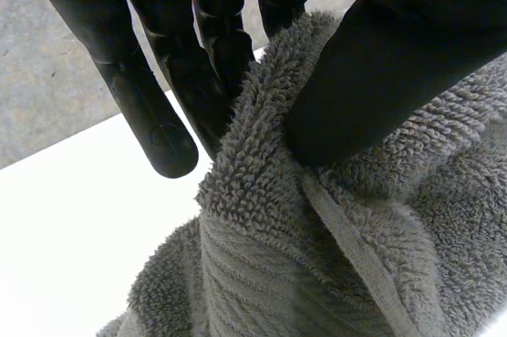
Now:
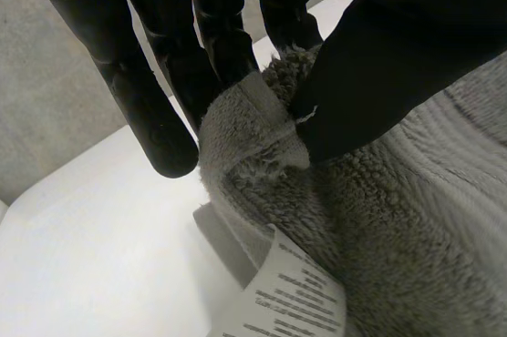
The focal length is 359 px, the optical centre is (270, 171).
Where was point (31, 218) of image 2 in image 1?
out of view
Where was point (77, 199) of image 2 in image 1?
out of view
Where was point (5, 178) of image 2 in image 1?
out of view
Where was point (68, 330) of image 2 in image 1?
out of view
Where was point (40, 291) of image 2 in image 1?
out of view
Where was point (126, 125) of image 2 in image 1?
[19, 161]
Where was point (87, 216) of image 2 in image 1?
out of view
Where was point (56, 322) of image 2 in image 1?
out of view
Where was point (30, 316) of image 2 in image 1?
out of view
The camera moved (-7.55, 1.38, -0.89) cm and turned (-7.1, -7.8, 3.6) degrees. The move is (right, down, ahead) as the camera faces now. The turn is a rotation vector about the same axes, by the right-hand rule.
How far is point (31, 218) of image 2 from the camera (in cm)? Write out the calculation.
In image 1: out of view, so can't triangulate
Depth by eye ≈ 49.9 cm
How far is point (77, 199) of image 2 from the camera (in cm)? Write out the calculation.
In image 1: out of view, so can't triangulate
Depth by eye ≈ 47.4 cm
